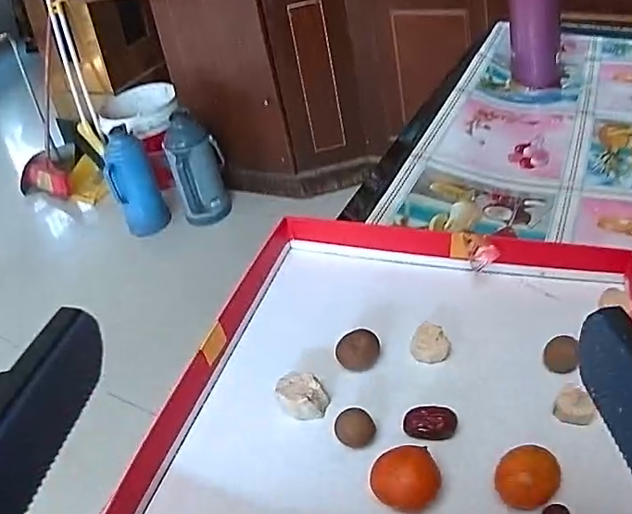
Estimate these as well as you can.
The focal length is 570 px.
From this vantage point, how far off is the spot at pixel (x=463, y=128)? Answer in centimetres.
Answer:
Close to 56.2 cm.
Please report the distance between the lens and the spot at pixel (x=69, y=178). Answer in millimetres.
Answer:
2148 mm.
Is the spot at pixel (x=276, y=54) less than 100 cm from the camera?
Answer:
no
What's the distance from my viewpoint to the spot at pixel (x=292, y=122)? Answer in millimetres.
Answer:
About 1722 mm.
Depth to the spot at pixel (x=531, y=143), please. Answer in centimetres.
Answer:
Roughly 53.4 cm.
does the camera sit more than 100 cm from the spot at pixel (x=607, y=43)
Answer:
no
